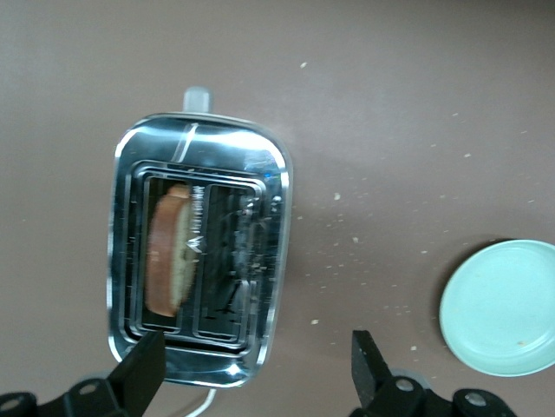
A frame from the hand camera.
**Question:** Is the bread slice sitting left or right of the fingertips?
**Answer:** left

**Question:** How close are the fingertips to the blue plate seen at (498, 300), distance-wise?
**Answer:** 44.8 cm

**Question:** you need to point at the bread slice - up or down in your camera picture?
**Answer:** up

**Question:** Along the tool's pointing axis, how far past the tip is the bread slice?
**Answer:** 9.1 cm

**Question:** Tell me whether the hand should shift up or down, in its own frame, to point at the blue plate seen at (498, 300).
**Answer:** down

